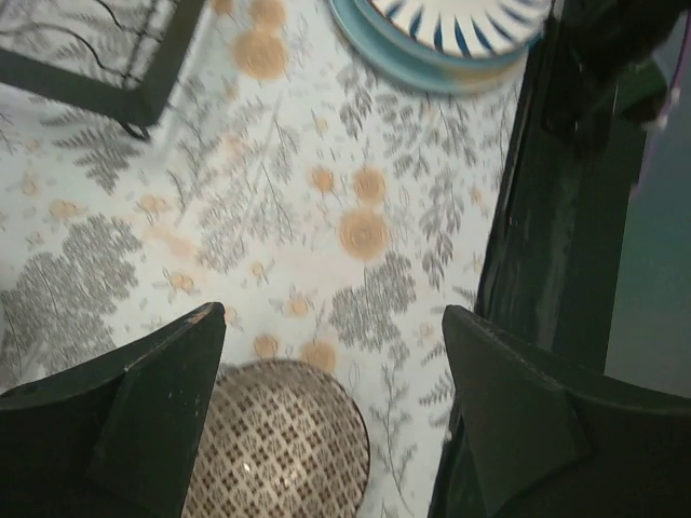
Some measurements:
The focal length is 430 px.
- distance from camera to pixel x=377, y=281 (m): 0.338
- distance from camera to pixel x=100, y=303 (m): 0.291
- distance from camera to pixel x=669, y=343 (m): 0.392
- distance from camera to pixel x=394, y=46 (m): 0.347
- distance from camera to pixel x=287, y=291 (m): 0.321
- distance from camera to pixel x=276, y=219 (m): 0.329
